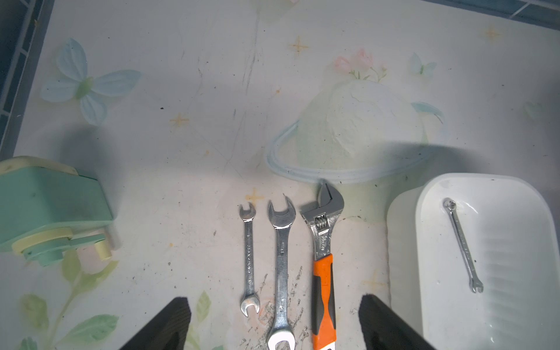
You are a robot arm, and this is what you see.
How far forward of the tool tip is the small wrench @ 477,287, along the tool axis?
11.7 centimetres
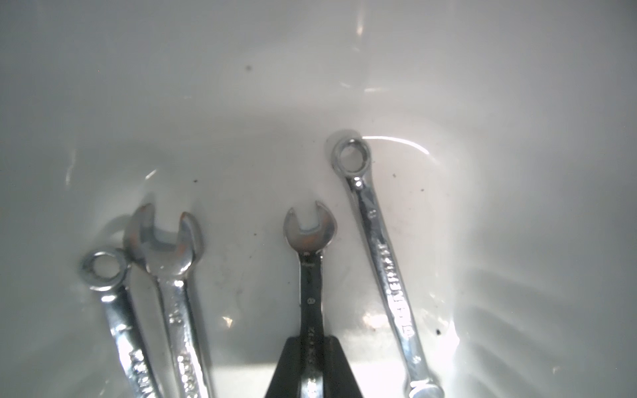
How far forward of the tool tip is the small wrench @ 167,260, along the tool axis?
0.5 centimetres
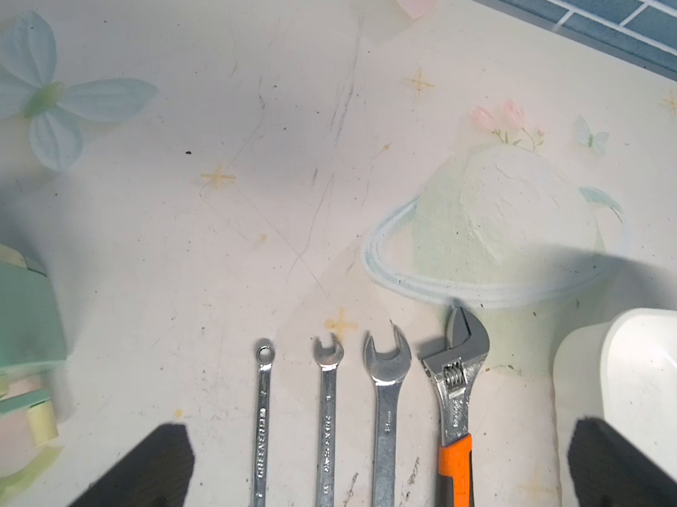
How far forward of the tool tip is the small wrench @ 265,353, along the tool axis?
13.8 centimetres
